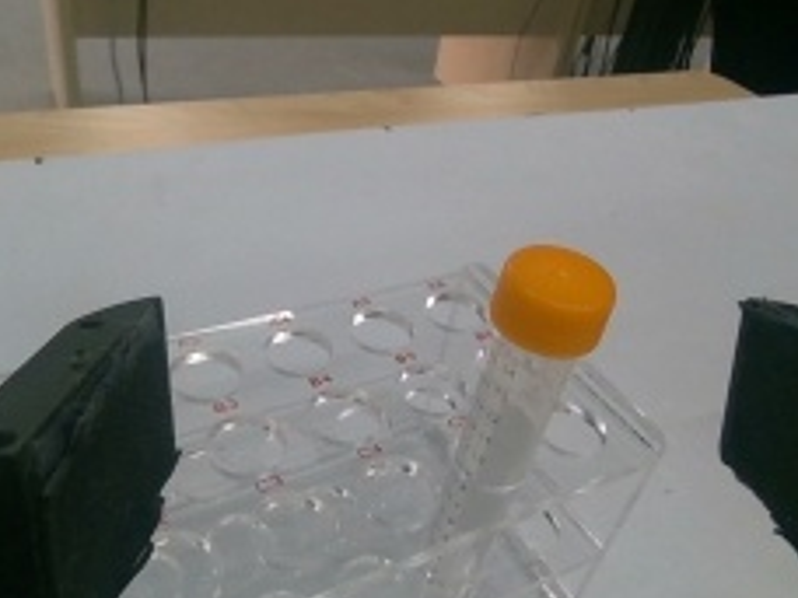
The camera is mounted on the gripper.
Depth reading at the orange cap? No need to be exact. 13 centimeters
Across, is the orange cap bigger than 4.6 centimeters? (yes/no) No
